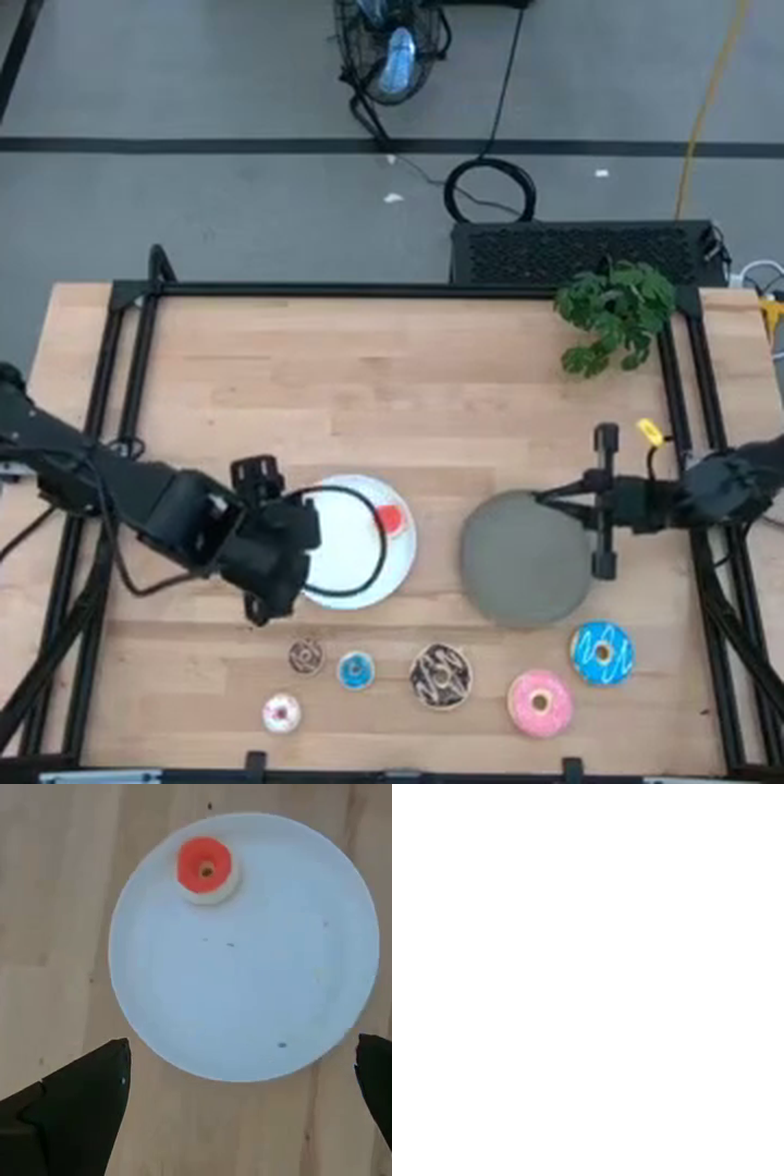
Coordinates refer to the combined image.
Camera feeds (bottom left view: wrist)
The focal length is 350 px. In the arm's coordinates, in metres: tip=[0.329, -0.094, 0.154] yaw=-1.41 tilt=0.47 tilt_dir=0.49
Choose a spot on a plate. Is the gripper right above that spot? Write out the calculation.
Plate: at (243, 948)
Going straight down, the gripper lands at: (256, 1028)
Gap right in the picture ≈ -0.010 m
Gap up in the picture ≈ 0.064 m
Picture right, in the arm's axes = (cos(yaw), sin(yaw)) = (cos(-1.41), sin(-1.41)) = (0.160, -0.987)
Picture up, in the arm's axes = (-sin(yaw), cos(yaw)) = (0.987, 0.160)
Move = gap right * picture right + gap up * picture up = -0.010 * (0.160, -0.987) + 0.064 * (0.987, 0.160) = (0.062, 0.020) m
New position = tip + move = (0.329, -0.094) + (0.062, 0.020) = (0.391, -0.074) m
Distance to move = sqrt(0.062^2 + 0.020^2) = 0.065 m
Lined up (within 0.02 m)? 0.065 >= 0.02, so no
